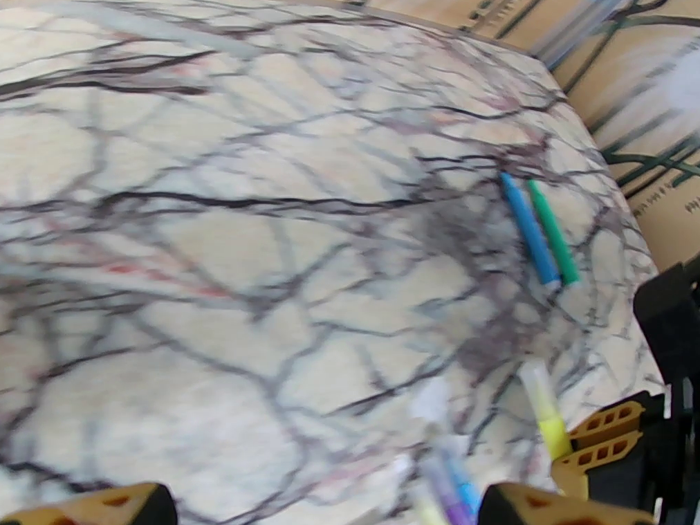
If the screen darkens row by row starting at the top, which of the blue pen @ (x=524, y=218) or the purple pen @ (x=456, y=512) goes dark first?
the blue pen
Does hugging the right side of the frame give less or more clearance from the purple pen @ (x=456, y=512) than hugging the left side?
less
If a cord tied at the lens exactly reached the green pen @ (x=558, y=245), would it be too short for the purple pen @ (x=456, y=512)?
no
If a level laser beam moves upward across the image from its bottom, which of the purple pen @ (x=456, y=512) or the green pen @ (x=558, y=245) does it cross first?
the purple pen
